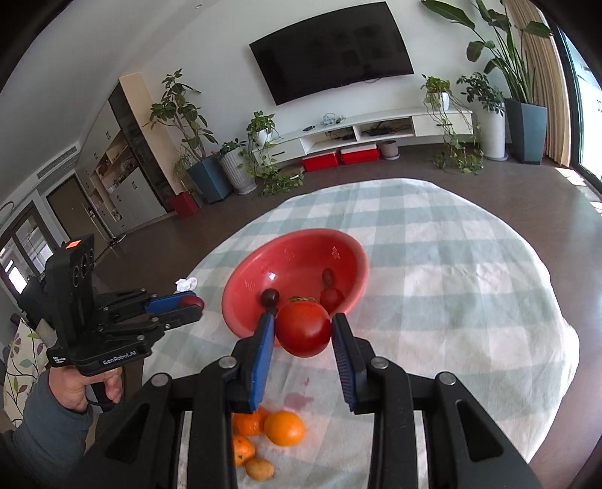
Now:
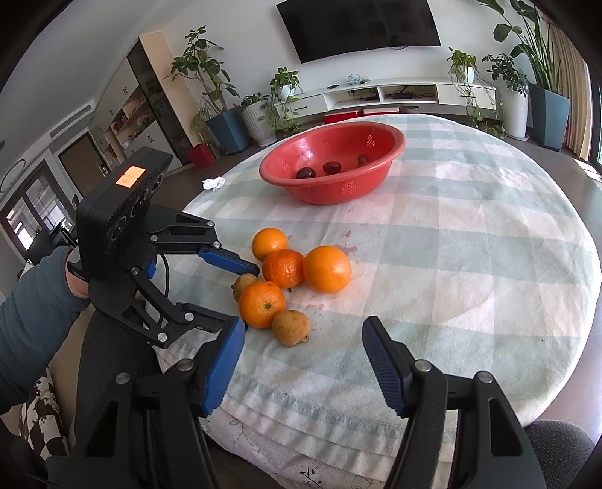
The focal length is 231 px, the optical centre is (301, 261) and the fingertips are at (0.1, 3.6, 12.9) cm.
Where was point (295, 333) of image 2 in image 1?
[262, 477]
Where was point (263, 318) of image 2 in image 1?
[238, 462]
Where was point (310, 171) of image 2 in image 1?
[274, 293]
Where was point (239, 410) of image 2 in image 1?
out of view
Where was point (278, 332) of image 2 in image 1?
[249, 475]
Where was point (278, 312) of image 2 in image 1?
[249, 460]
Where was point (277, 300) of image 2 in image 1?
[247, 451]
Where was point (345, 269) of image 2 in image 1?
[298, 432]
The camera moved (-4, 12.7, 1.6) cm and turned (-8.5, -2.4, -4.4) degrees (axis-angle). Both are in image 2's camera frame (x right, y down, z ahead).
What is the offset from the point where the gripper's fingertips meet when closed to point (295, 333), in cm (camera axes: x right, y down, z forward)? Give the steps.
Same point in image 1: (262, 477)
Lens distortion: too large to triangulate
Depth by eye ~ 15.9 cm
Right of the camera = (x - centre x) * depth / focal length = (295 - 301) * 15.9 / 231 = -0.4 cm
Down from the camera = (y - centre y) * depth / focal length = (333 - 261) * 15.9 / 231 = 5.0 cm
Offset = (right, down, depth) - fingertips = (-0.4, 5.0, 15.9) - (0.1, 3.6, 12.9) = (-0.5, 1.4, 3.0) cm
Between the fingers? no
